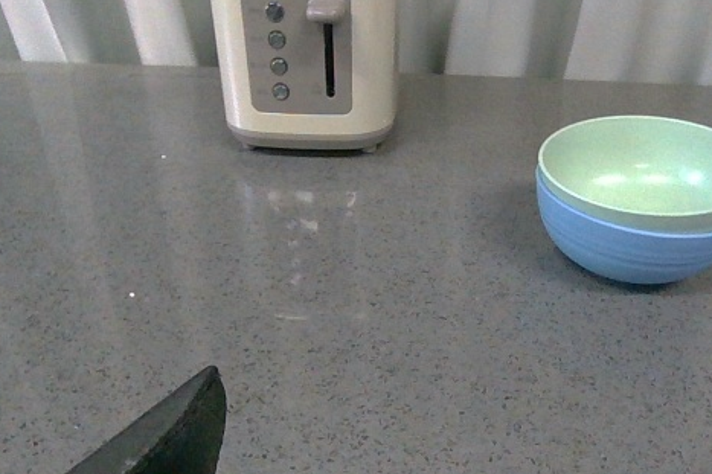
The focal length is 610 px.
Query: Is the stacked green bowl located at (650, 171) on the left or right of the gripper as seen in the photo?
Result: right
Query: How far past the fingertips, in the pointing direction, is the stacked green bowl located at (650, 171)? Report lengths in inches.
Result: 13.4 in
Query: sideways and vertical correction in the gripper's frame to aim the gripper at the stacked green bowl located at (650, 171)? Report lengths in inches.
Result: right: 6.4 in and down: 3.7 in
